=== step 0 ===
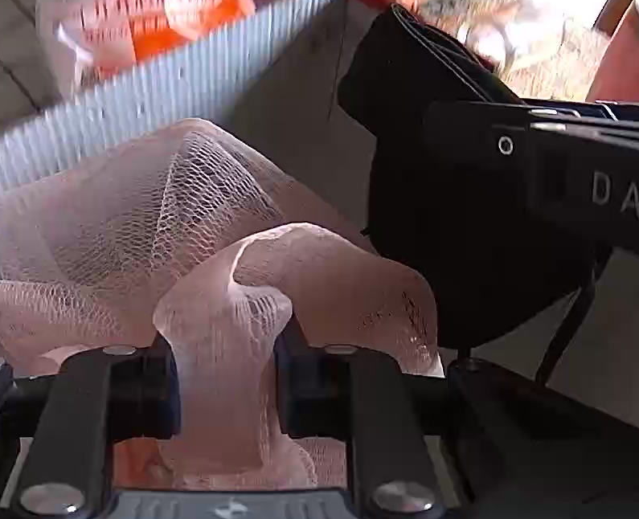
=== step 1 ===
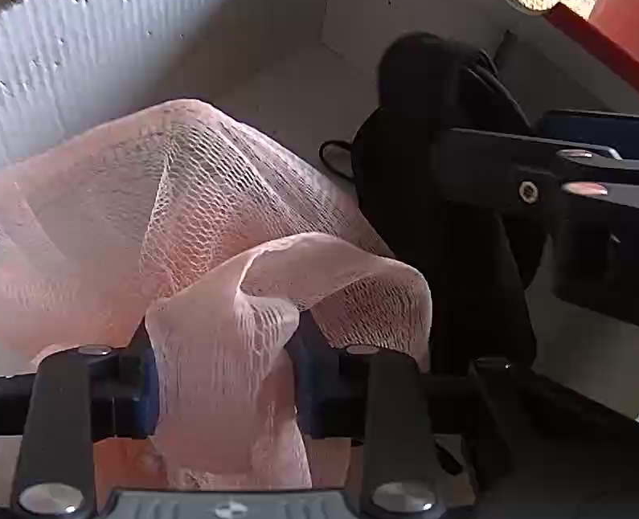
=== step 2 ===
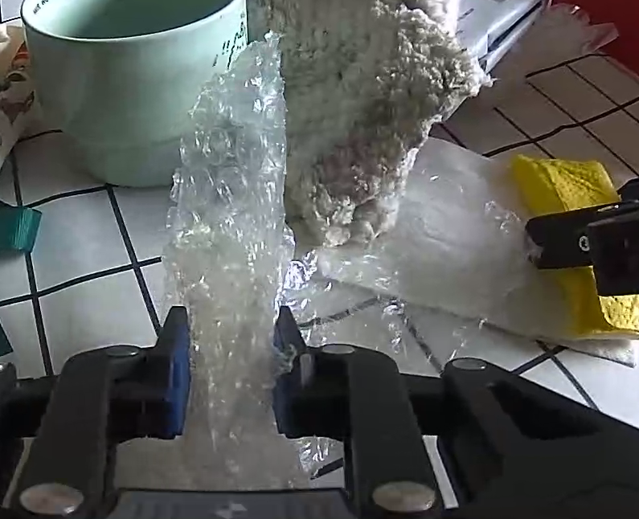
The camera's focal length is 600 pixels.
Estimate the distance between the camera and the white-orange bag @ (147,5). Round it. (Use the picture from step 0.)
27 centimetres

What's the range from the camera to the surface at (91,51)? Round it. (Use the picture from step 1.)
19 centimetres

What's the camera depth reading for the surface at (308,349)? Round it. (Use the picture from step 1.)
11 centimetres

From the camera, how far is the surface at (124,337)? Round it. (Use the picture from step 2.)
18 centimetres

